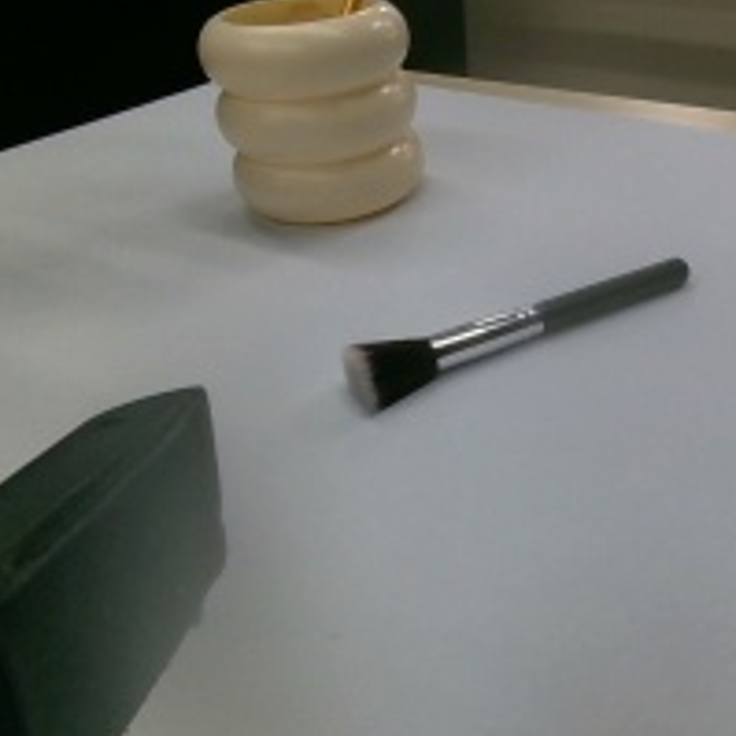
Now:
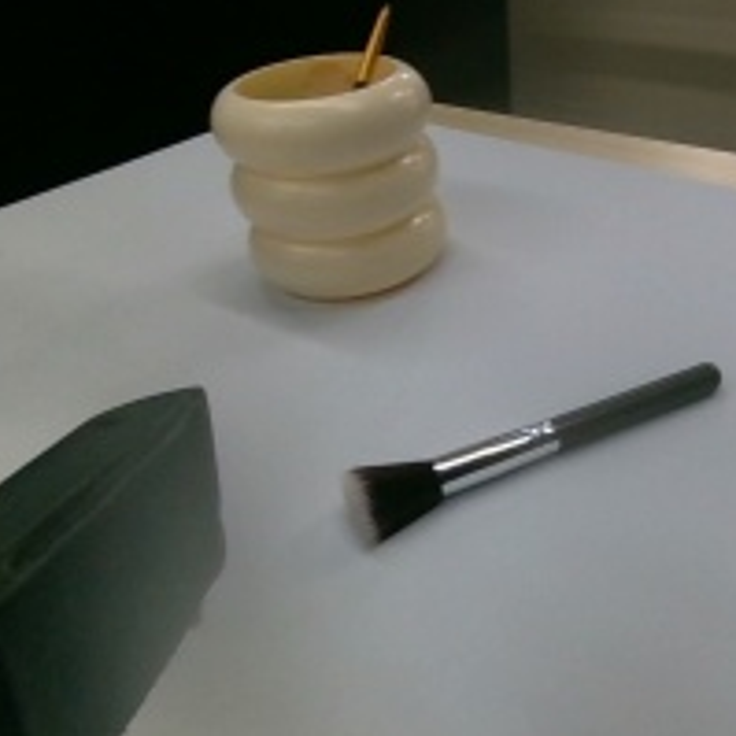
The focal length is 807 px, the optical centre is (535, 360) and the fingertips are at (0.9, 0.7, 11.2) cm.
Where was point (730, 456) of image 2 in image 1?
[702, 333]
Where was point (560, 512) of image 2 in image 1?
[547, 380]
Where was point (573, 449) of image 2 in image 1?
[556, 331]
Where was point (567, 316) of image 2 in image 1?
[543, 229]
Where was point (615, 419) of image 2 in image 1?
[594, 306]
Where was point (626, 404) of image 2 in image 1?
[603, 293]
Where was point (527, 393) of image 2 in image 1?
[508, 289]
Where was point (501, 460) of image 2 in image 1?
[492, 338]
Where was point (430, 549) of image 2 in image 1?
[428, 415]
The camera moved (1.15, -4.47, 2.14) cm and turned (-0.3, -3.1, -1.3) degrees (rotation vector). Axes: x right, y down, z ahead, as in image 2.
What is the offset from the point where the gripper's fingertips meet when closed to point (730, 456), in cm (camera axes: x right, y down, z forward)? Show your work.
Match in image 1: (702, 333)
Lens distortion: small
With the camera's turn undone = (702, 333) rotated by (0.3, 3.1, 1.3) degrees = (749, 333)
Parallax in y = 333 - 456 = -123 px
Pixels from centre = 333 - 360 = -27 px
Depth = (focal length × move down - pixels from centre × move ahead) / parallax = (807 × (-4.47) - (-27) × 2.14) / (-123) = (-3607.29 - (-57.78)) / (-123) = -3549.51 / (-123) = 28.9 cm
Right of the camera = (x - centre x) × depth / focal length = (730 - 535) × 28.9 / 807 = 7.0 cm
Down from the camera = (y - centre y) × depth / focal length = (456 - 360) × 28.9 / 807 = 3.4 cm
From the fingertips = (right, down, depth) - fingertips = (7.0, 3.4, 28.9) - (0.9, 0.7, 11.2) = (6.1, 2.7, 17.7) cm
Between the fingers? no
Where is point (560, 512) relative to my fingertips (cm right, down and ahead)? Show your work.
Match in image 1: (547, 380)
Lens distortion: small
With the camera's turn undone = (547, 380) rotated by (0.3, 3.1, 1.3) degrees = (590, 377)
Parallax in y = 377 - 512 = -135 px
Pixels from centre = 377 - 360 = 17 px
Depth = (focal length × move down - pixels from centre × move ahead) / parallax = (807 × (-4.47) - 17 × 2.14) / (-135) = (-3607.29 - 36.38) / (-135) = -3643.67 / (-135) = 27.0 cm
Right of the camera = (x - centre x) × depth / focal length = (560 - 535) × 27.0 / 807 = 0.8 cm
Down from the camera = (y - centre y) × depth / focal length = (512 - 360) × 27.0 / 807 = 5.1 cm
From the fingertips = (right, down, depth) - fingertips = (0.8, 5.1, 27.0) - (0.9, 0.7, 11.2) = (-0.1, 4.4, 15.8) cm
Between the fingers? no
